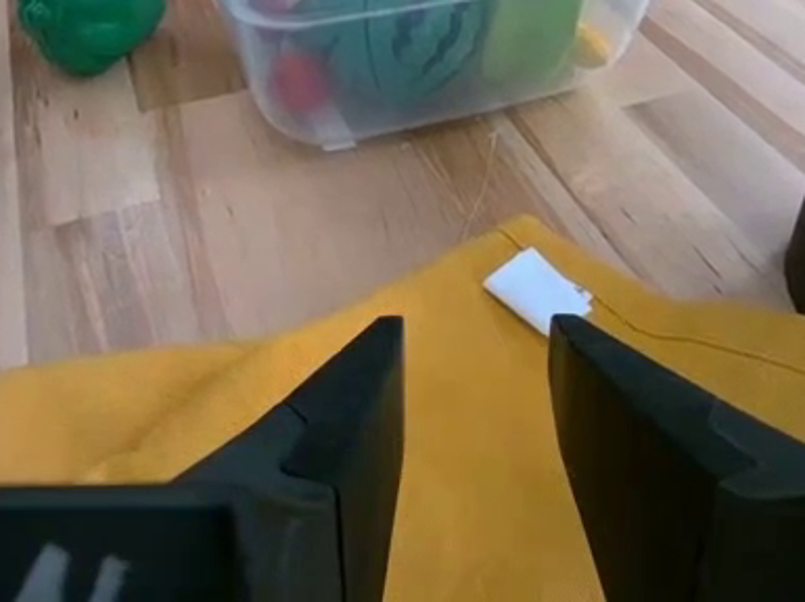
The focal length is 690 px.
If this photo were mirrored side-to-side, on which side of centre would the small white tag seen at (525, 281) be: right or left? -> left
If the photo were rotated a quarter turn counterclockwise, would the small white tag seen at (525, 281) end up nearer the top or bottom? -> top
